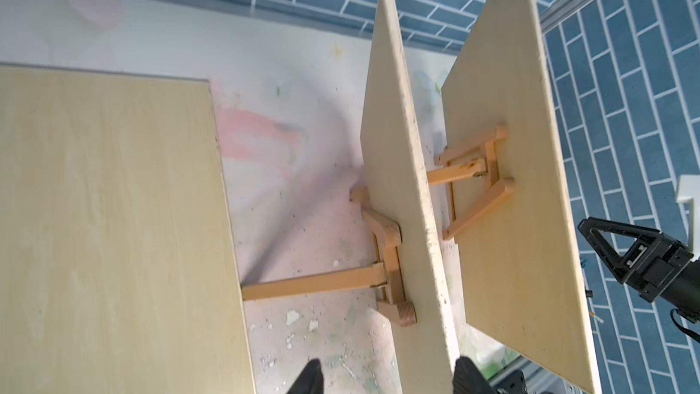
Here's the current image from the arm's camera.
(1) Along the tool's pointing axis, how far past the tip is the board near 119,350?
a: 82 millimetres
b: 43 millimetres
c: 298 millimetres
d: 156 millimetres
Solution: d: 156 millimetres
(2) What is the forward (approach-axis) distance from the jaw tips to the wooden strip near 497,132?
a: 104 millimetres
b: 526 millimetres
c: 307 millimetres
d: 179 millimetres
Solution: c: 307 millimetres
